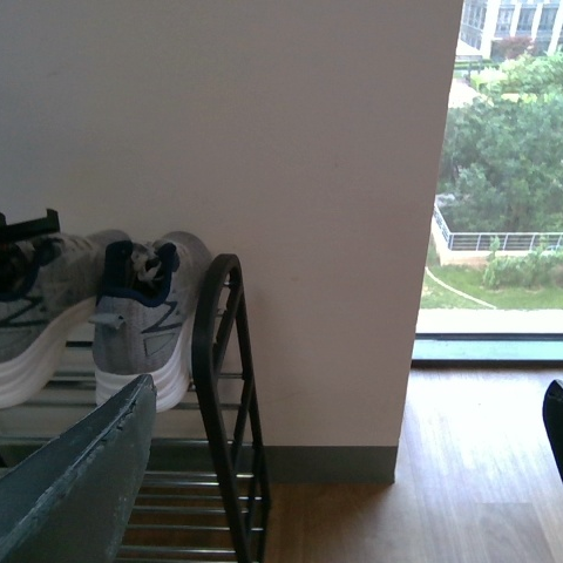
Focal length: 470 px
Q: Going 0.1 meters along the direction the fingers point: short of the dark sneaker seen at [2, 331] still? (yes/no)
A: Yes.
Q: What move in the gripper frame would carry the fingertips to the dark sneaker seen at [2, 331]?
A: Left by 239 millimeters, then down by 131 millimeters, then forward by 205 millimeters.
